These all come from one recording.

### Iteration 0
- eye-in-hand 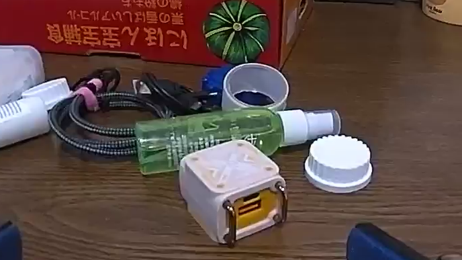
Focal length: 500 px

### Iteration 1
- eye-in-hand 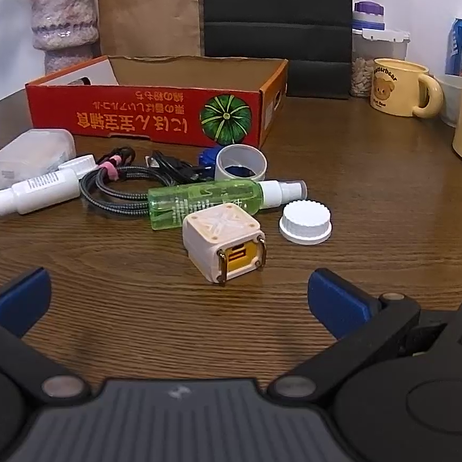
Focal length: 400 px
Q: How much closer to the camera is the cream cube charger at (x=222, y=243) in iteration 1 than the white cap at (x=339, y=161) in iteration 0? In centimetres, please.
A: 4.1 centimeters
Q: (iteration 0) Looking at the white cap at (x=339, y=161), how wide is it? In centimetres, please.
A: 4.0 centimeters
